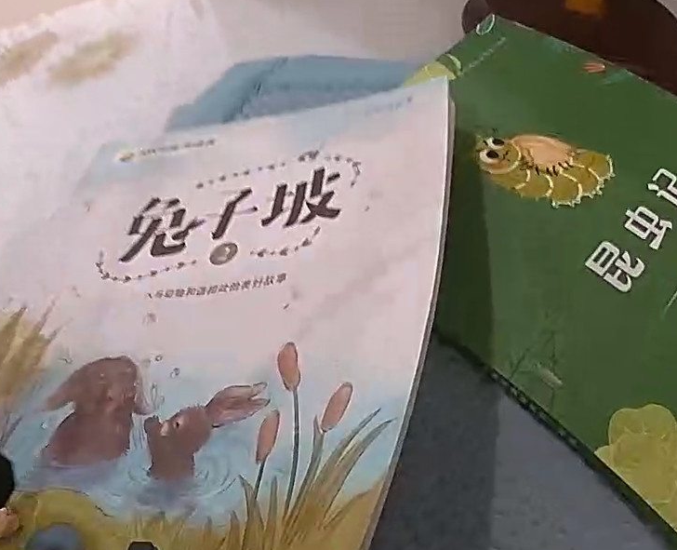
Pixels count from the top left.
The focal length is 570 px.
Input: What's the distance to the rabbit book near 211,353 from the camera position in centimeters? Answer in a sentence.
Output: It's roughly 17.0 cm from the lens.
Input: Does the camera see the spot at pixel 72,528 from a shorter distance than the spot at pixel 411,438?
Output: Yes
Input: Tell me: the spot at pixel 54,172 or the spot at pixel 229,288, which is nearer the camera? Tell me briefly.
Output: Looks like the spot at pixel 229,288.
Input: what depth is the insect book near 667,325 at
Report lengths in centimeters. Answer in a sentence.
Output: The depth is 16.3 cm.
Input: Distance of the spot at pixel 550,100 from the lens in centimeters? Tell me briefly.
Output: 22.8 cm from the camera.
